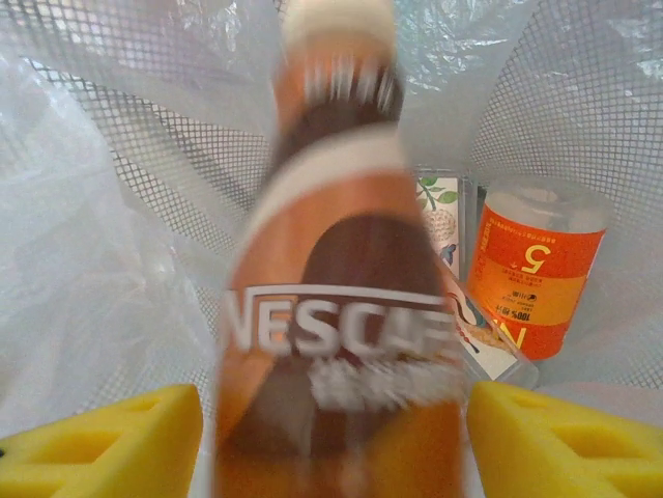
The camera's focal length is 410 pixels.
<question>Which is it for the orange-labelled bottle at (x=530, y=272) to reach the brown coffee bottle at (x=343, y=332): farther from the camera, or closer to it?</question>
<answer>Closer</answer>
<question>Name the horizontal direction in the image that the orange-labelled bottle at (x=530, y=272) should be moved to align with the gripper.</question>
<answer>Left</answer>
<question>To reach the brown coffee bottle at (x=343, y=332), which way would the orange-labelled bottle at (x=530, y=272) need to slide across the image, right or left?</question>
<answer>Left</answer>
